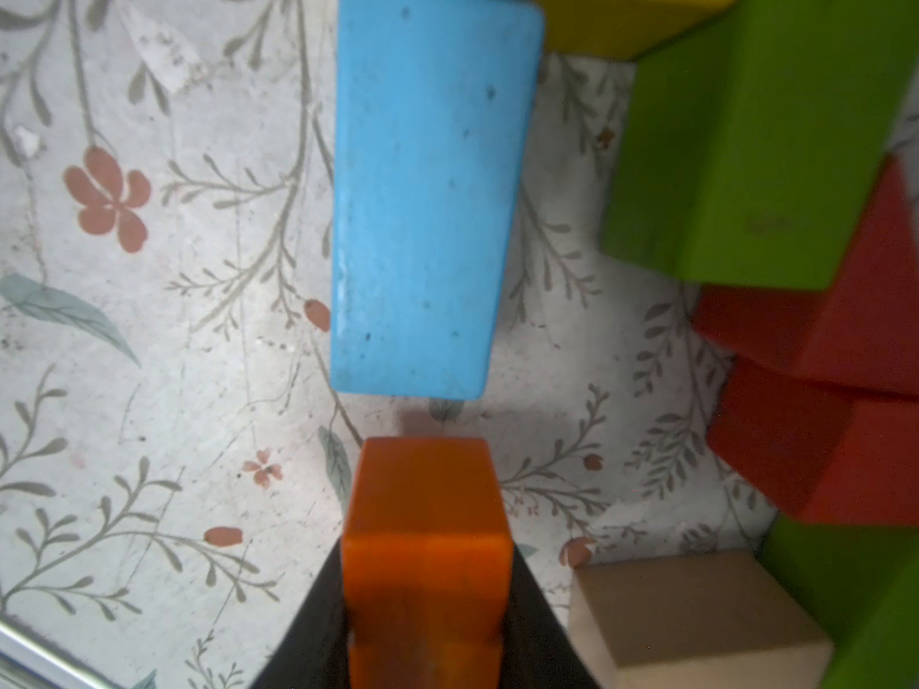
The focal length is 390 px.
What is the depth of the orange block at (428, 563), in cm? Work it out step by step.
Real span ≈ 3.0 cm
Endpoints: (342, 563), (511, 563)
Span in the image = 511 - 342 = 169 px
Depth = focal length * real span / span in the image = 390 * 3.0 / 169 = 6.9 cm
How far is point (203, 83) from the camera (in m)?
0.077
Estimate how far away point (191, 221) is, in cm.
8.5
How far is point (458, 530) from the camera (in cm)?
7.0
